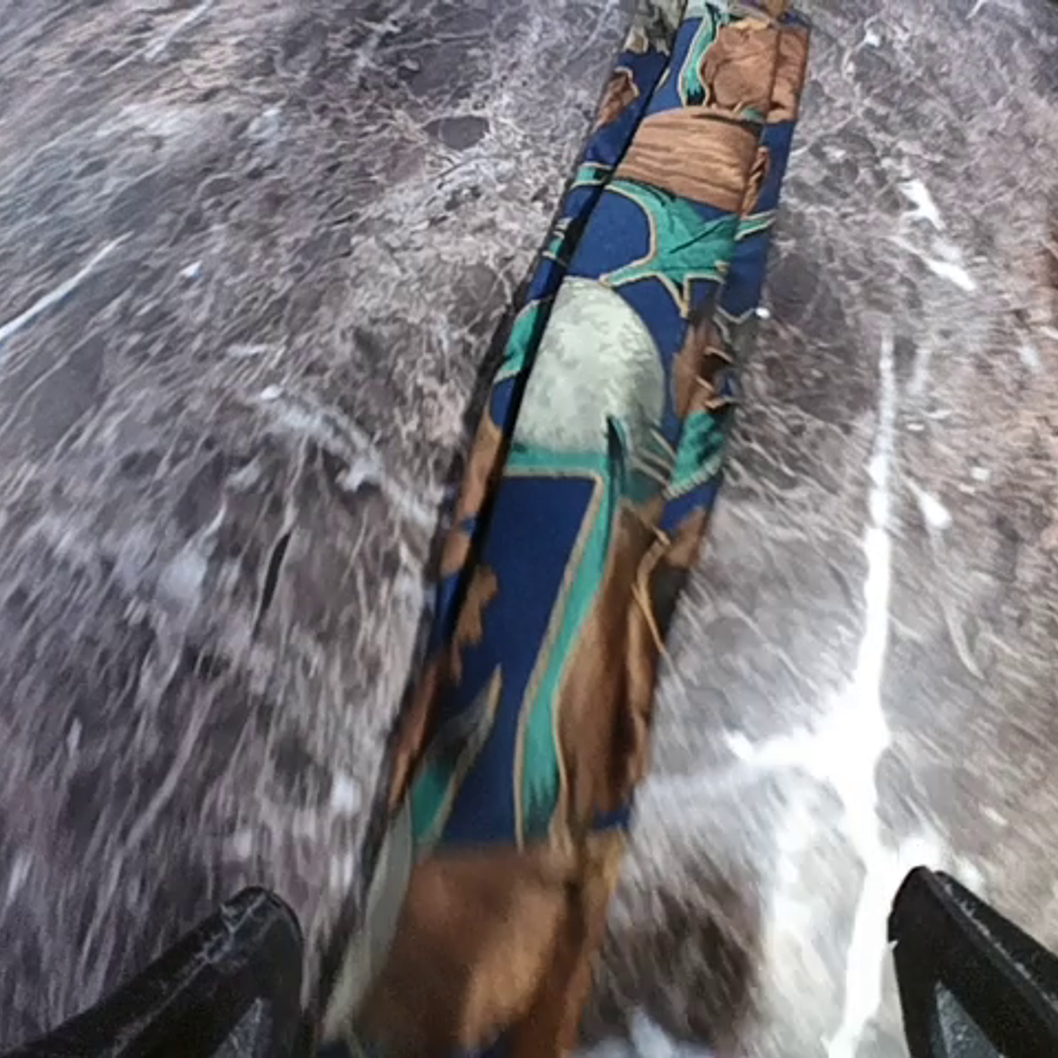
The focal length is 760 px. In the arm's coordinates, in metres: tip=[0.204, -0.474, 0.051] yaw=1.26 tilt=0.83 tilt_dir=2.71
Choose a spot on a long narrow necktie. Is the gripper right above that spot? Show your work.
Long narrow necktie: at (587, 494)
Spot straight below the gripper: (582, 918)
Error right in the image ≈ 0.000 m
Error up in the image ≈ 0.068 m
Image right, in the arm's axes = (cos(yaw), sin(yaw)) = (cos(1.26), sin(1.26)) = (0.306, 0.952)
Image up, in the arm's axes = (-sin(yaw), cos(yaw)) = (-0.952, 0.306)
Move = error right × image right + error up × image up = 0.000 × (0.306, 0.952) + 0.068 × (-0.952, 0.306) = (-0.065, 0.021) m
New position = tip + move = (0.204, -0.474) + (-0.065, 0.021) = (0.139, -0.453) m
Length of the move = √((-0.065)² + 0.021²) = 0.068 m
Lined up (within 0.02 m)? 0.068 ≥ 0.02, so no
